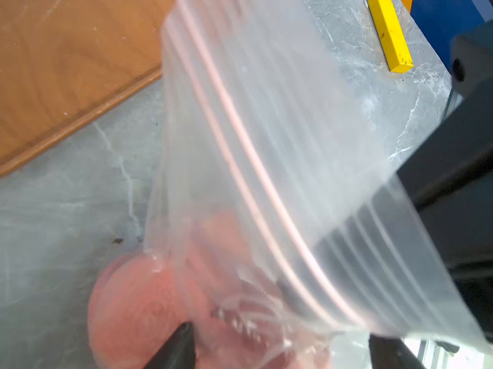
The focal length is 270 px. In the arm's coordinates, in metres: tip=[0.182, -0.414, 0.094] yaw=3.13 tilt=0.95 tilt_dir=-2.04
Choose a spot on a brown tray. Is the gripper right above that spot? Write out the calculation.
Brown tray: pixel (32, 41)
Where the gripper would land: (212, 315)
Offset right in the picture ≈ -0.109 m
Offset up in the picture ≈ 0.127 m
Picture right, in the arm's axes = (cos(yaw), sin(yaw)) = (cos(3.13), sin(3.13)) = (-1.000, 0.012)
Picture up, in the arm's axes = (-sin(yaw), cos(yaw)) = (-0.012, -1.000)
Move = offset right * picture right + offset up * picture up = -0.109 * (-1.000, 0.012) + 0.127 * (-0.012, -1.000) = (0.107, -0.128) m
Target = tip + move = (0.182, -0.414) + (0.107, -0.128) = (0.289, -0.542) m
Distance to move = sqrt(0.107^2 + (-0.128)^2) = 0.167 m
Lined up (within 0.02 m)? 0.167 >= 0.02, so no
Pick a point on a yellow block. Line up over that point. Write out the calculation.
Yellow block: pixel (380, 5)
Where the gripper would land: (212, 315)
Offset right in the picture ≈ 0.166 m
Offset up in the picture ≈ 0.311 m
Picture right, in the arm's axes = (cos(yaw), sin(yaw)) = (cos(3.13), sin(3.13)) = (-1.000, 0.012)
Picture up, in the arm's axes = (-sin(yaw), cos(yaw)) = (-0.012, -1.000)
Move = offset right * picture right + offset up * picture up = 0.166 * (-1.000, 0.012) + 0.311 * (-0.012, -1.000) = (-0.170, -0.309) m
Target = tip + move = (0.182, -0.414) + (-0.170, -0.309) = (0.012, -0.723) m
Distance to move = sqrt((-0.170)^2 + (-0.309)^2) = 0.353 m
Lined up to begin with (within 0.02 m)? 0.353 >= 0.02, so no
